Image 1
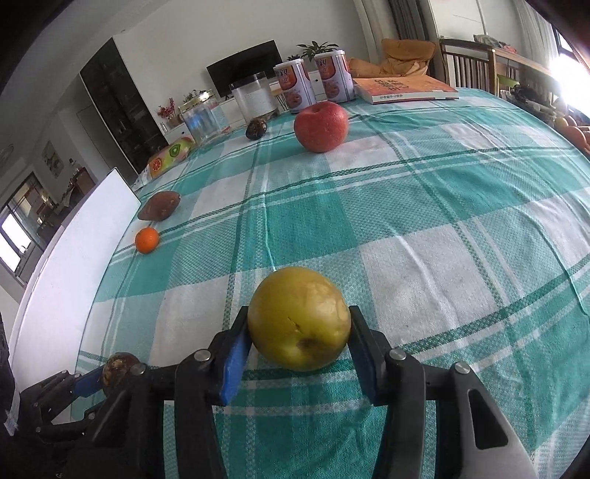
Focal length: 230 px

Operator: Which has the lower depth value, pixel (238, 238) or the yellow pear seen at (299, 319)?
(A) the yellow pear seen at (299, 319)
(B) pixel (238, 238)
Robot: A
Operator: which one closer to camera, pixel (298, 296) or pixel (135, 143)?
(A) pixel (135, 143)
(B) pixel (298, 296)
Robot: B
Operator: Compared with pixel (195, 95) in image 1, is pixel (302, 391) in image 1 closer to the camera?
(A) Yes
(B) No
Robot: A
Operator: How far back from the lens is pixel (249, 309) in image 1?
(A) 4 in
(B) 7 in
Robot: A
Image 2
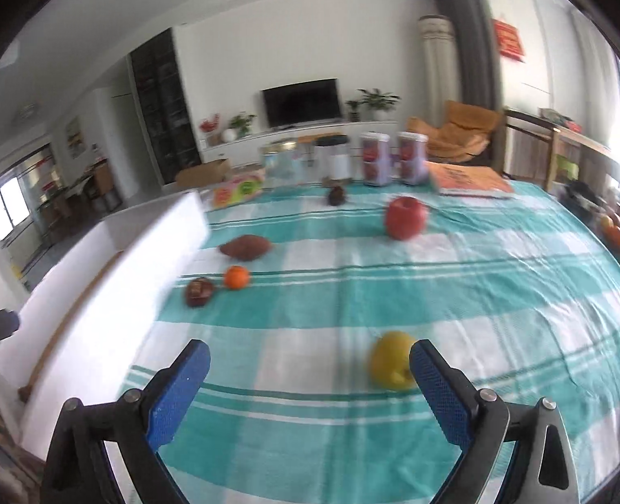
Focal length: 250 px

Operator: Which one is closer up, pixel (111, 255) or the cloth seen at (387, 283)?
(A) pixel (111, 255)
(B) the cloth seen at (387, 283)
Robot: B
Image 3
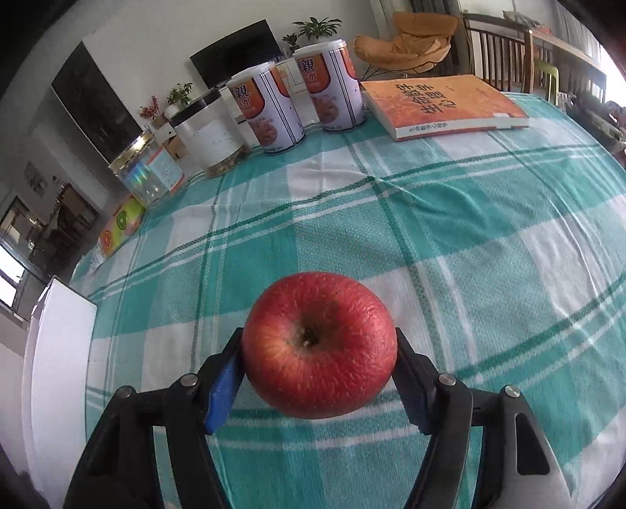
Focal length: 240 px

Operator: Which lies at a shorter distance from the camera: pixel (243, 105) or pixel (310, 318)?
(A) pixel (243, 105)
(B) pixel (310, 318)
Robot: B
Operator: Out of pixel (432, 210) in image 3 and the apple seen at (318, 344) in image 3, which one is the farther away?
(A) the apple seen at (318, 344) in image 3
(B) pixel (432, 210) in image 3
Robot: B
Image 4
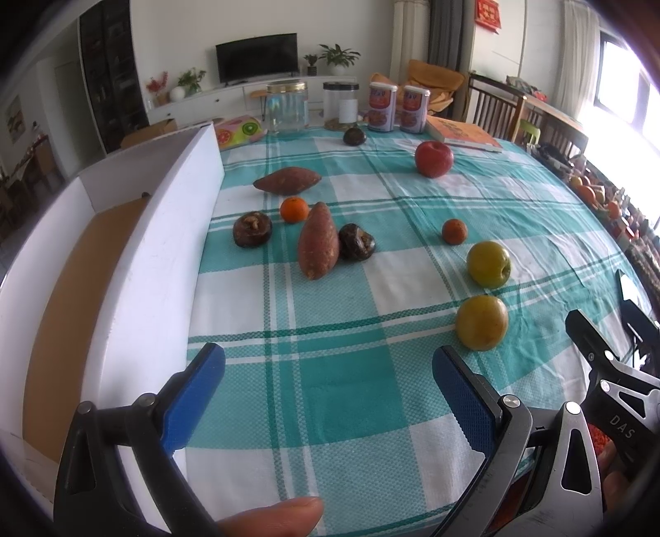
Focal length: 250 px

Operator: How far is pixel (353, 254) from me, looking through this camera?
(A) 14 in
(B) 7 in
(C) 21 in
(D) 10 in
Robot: D
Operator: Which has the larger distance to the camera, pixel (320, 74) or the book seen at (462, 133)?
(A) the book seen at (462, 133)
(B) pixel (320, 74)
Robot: B
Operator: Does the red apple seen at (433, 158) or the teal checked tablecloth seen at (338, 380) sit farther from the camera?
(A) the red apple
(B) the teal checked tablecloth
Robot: A
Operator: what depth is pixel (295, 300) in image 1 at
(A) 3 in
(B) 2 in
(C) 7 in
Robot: A
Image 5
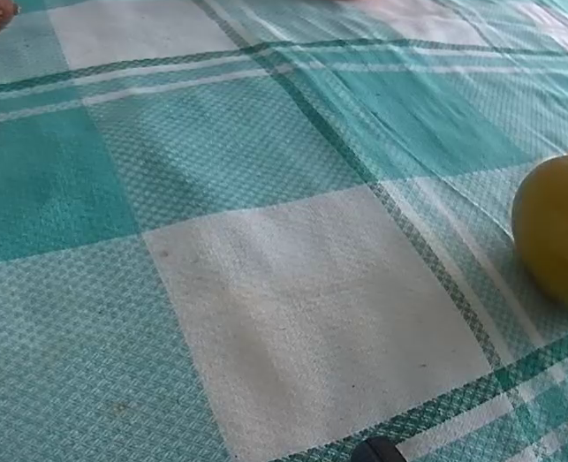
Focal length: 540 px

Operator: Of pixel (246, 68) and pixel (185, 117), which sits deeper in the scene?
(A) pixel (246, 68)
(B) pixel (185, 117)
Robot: A
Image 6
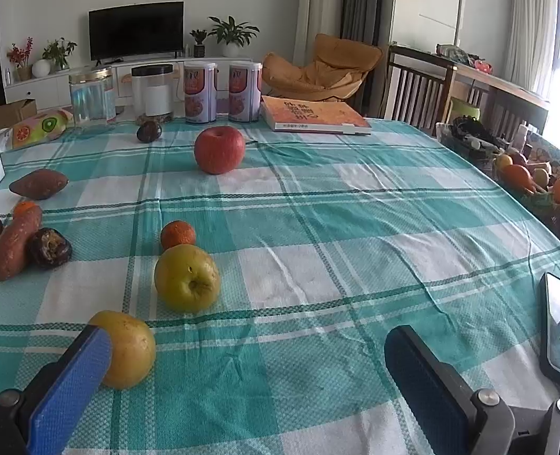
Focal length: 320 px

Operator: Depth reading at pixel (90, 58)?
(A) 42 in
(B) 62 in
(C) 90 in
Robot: C
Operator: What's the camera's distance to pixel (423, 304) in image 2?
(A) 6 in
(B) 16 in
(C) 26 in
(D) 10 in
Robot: D
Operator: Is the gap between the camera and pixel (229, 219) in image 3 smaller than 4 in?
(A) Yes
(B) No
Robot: B
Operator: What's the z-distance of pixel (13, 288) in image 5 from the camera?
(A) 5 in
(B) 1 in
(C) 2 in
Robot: A
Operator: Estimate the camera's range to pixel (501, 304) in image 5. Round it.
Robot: 6 in.
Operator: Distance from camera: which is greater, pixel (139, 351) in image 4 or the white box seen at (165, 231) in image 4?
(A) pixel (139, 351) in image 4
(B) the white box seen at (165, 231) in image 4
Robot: B
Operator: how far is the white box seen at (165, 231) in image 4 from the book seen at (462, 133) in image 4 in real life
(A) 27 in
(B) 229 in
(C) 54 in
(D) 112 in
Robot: A
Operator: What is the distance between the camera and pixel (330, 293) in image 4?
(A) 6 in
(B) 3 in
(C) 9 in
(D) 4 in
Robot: C
